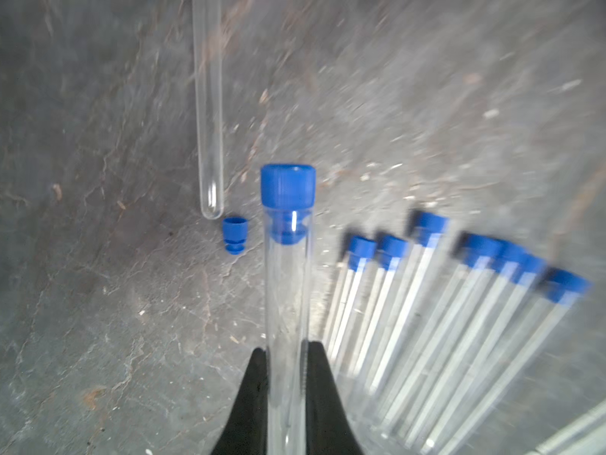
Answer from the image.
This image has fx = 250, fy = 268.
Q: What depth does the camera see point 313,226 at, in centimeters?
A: about 17.0 cm
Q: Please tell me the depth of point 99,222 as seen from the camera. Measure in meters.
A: about 0.154 m
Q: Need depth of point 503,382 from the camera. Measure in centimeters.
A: about 20.9 cm
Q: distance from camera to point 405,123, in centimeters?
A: about 16.5 cm
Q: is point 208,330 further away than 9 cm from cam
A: yes
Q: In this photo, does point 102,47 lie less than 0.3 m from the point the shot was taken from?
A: yes
